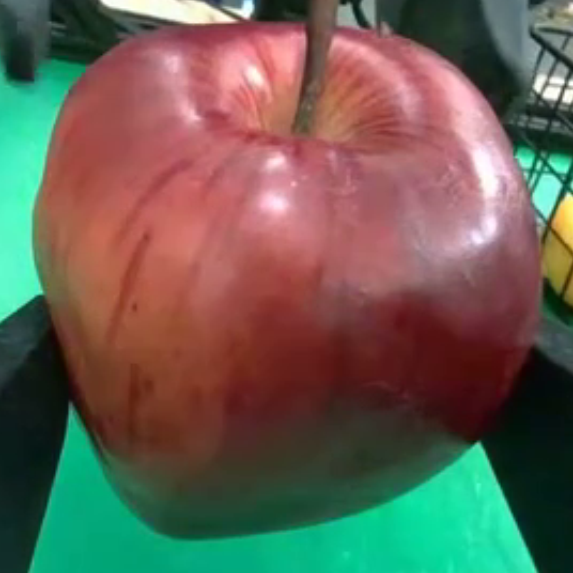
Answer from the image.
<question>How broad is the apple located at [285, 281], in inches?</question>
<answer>I'd estimate 2.3 in.</answer>
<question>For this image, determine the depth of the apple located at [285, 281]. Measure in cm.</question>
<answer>Depth: 7.2 cm.</answer>
